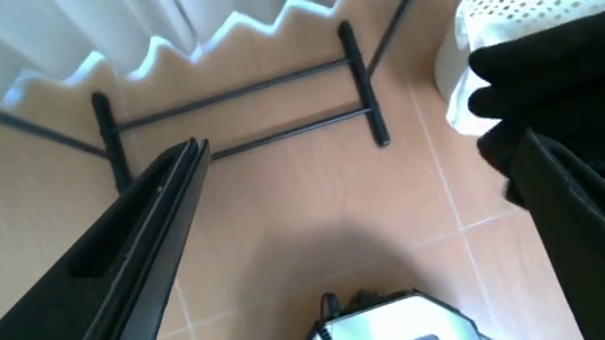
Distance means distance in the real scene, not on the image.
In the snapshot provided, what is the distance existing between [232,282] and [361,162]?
19.60 inches

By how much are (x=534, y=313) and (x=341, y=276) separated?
0.572m

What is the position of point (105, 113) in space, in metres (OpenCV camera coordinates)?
(-0.561, -0.161, 1.221)

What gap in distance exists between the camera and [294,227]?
1.195 meters

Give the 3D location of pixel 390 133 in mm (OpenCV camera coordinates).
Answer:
(261, -110, 1236)

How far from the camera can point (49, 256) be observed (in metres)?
1.172

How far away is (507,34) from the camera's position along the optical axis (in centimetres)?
125.5

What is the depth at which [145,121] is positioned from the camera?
122.7 centimetres

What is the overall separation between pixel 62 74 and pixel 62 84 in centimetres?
5.1

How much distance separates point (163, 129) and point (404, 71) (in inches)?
29.07

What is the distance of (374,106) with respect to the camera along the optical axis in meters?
1.222

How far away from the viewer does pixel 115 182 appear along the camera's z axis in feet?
3.937

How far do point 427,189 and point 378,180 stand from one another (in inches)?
5.80

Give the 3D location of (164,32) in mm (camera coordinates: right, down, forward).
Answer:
(-366, -366, 1131)

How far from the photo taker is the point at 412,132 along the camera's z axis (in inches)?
48.71

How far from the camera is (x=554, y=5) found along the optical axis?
110.2cm

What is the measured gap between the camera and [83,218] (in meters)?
1.186

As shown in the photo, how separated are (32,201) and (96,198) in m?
0.170
